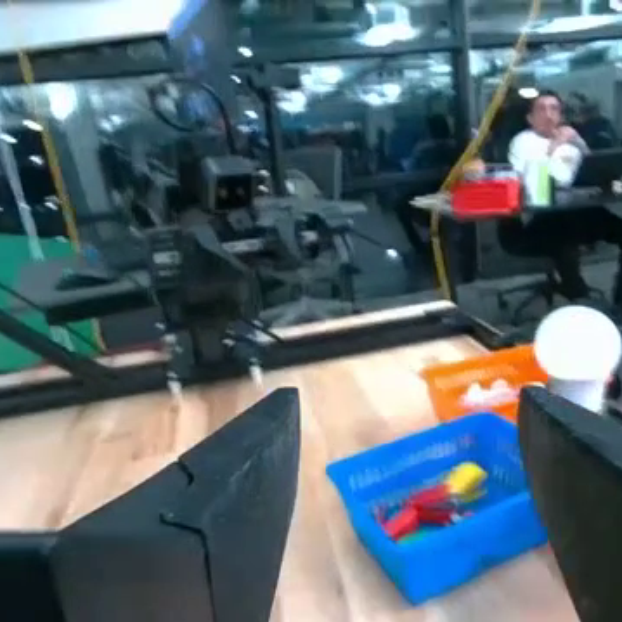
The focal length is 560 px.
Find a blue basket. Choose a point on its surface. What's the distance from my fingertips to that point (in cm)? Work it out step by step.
Where the fingertips would meet: at (418, 408), depth ≈ 10.9 cm
Blue basket: at (428, 563), depth ≈ 34.8 cm
Ahead = object depth − fingertip depth = 34.8 − 10.9 = 23.9 cm
Right of the fingertips ≈ 3.0 cm
Down from the fingertips ≈ 13.8 cm
Straight-line distance = √(ahead² + right² + down²) = √(23.9² + 3.0² + 13.8²) = 27.8 cm
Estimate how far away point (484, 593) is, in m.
0.36
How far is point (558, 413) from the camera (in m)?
0.09
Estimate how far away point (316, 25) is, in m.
3.45
